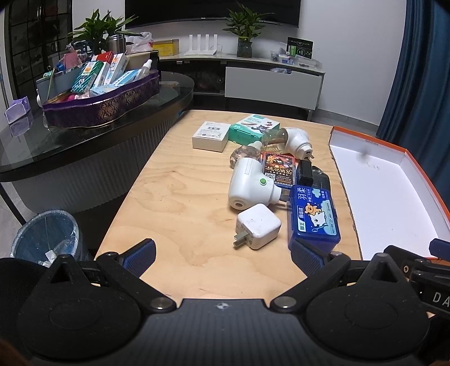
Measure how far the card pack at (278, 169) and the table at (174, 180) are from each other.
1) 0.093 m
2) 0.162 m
2)
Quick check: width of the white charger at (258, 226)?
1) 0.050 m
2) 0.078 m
1)
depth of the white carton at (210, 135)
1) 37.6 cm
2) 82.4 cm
1)
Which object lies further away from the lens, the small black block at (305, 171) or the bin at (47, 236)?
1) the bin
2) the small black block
1)
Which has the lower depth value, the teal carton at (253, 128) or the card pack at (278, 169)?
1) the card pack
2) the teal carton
1)
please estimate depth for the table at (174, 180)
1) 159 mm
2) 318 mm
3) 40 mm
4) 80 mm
2)
